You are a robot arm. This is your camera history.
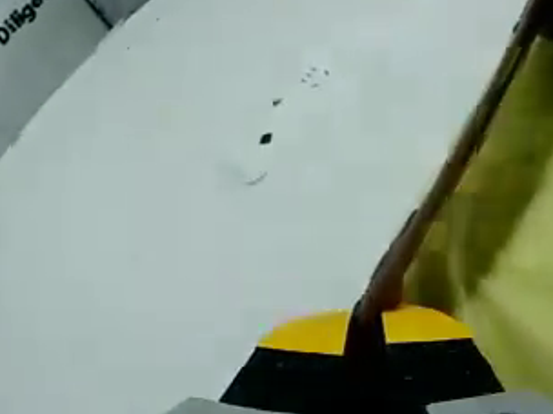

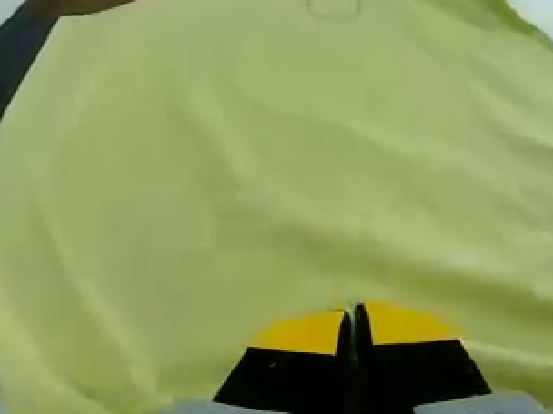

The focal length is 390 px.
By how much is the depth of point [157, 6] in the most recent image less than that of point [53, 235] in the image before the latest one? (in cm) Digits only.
14.8
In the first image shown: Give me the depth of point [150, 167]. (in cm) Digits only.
30.1
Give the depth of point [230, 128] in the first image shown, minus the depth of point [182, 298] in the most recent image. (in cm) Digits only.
14.6
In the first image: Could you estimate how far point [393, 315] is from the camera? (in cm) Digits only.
9.9
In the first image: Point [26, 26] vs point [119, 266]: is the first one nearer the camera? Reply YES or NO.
NO
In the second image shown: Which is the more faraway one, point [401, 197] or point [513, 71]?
point [513, 71]
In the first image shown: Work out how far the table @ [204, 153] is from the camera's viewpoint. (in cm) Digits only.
27.3
